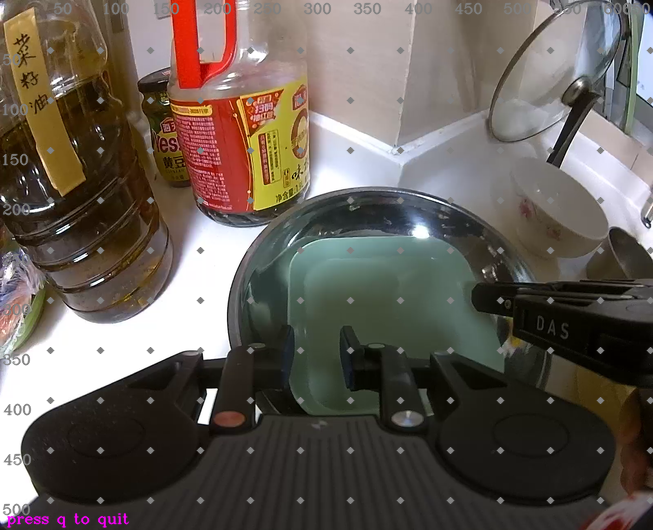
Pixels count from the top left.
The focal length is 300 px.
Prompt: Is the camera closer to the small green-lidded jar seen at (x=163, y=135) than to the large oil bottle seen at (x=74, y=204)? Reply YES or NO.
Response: NO

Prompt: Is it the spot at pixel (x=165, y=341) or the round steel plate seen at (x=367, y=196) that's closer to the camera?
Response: The spot at pixel (x=165, y=341)

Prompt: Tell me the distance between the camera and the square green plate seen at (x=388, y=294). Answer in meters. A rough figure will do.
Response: 0.21 m

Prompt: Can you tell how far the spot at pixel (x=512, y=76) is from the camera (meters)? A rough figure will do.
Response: 0.27 m

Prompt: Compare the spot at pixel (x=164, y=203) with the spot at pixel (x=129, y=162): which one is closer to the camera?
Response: The spot at pixel (x=129, y=162)

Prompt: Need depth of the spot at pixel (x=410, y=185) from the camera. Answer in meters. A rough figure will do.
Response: 0.27 m

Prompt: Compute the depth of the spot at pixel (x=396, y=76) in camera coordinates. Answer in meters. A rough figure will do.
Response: 0.21 m

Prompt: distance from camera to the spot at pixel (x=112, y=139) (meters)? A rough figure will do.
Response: 0.14 m

